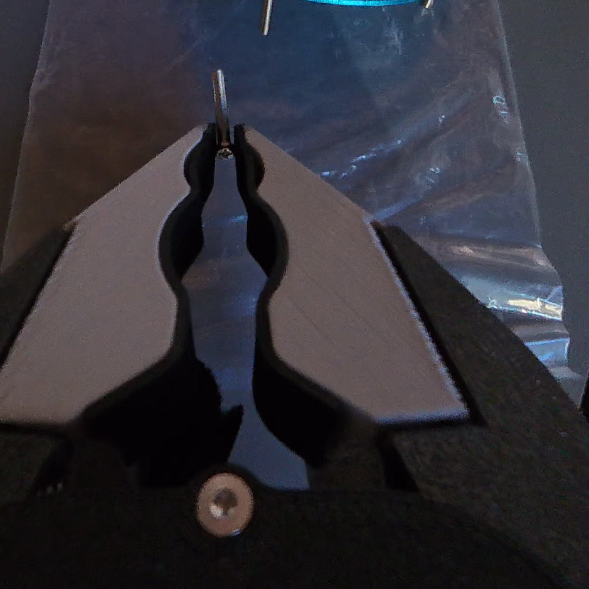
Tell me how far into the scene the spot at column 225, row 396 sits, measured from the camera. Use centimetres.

Depth: 16.0 cm.

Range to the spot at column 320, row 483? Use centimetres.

The camera is 6.4 cm from the spot at column 320, row 483.

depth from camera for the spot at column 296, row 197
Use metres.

Approximately 0.102 m.

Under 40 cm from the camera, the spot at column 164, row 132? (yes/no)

Yes

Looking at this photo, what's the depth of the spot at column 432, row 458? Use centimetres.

6.8 cm from the camera.

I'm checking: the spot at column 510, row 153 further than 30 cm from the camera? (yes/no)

No

